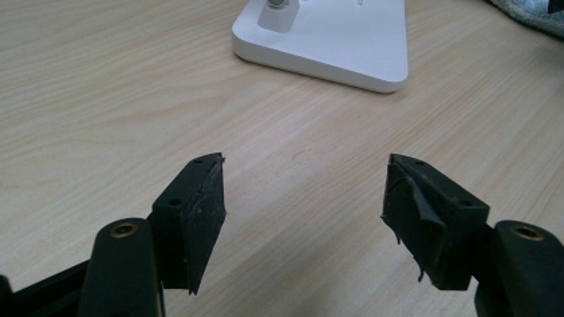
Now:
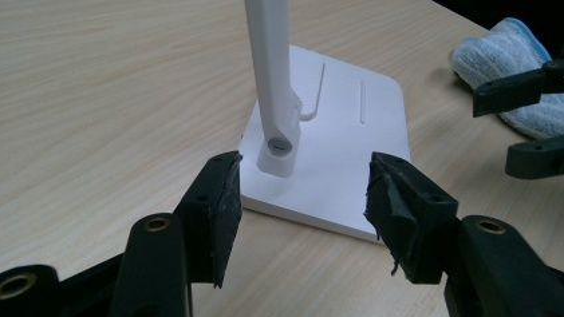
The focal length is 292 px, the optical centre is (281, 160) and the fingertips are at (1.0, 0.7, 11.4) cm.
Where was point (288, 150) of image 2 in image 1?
[286, 3]
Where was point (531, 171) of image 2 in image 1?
out of view
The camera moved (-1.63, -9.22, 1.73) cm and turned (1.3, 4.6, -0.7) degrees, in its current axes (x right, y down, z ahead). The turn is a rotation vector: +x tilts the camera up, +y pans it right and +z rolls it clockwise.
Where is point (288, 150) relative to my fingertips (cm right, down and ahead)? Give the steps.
Same point in image 1: (286, 3)
Lens distortion: small
Corrected for the turn = (286, 3) rotated by (-1.3, -4.6, 0.7) degrees = (264, 11)
Disparity in y = 11 - 150 = -139 px
Pixels from centre = 11 - 160 = -149 px
Depth = (focal length * move down - pixels from centre * move ahead) / disparity = (292 * (-9.22) - (-149) * 1.73) / (-139) = (-2692.24 - (-257.77)) / (-139) = -2434.47 / (-139) = 17.5 cm
Right of the camera = (x - centre x) * depth / focal length = (288 - 281) * 17.5 / 292 = 0.4 cm
Down from the camera = (y - centre y) * depth / focal length = (150 - 160) * 17.5 / 292 = -0.6 cm
Offset = (right, down, depth) - fingertips = (0.4, -0.6, 17.5) - (1.0, 0.7, 11.4) = (-0.6, -1.3, 6.1) cm
Between the fingers? no
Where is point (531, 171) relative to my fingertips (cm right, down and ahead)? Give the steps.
Same point in image 1: out of view, so can't triangulate
Depth: about 15.7 cm
Right of the camera: about 13.6 cm
Down from the camera: about 0.6 cm
Offset = (right, down, depth) - fingertips = (13.6, 0.6, 15.7) - (1.0, 0.7, 11.4) = (12.6, -0.1, 4.3) cm
Between the fingers? no
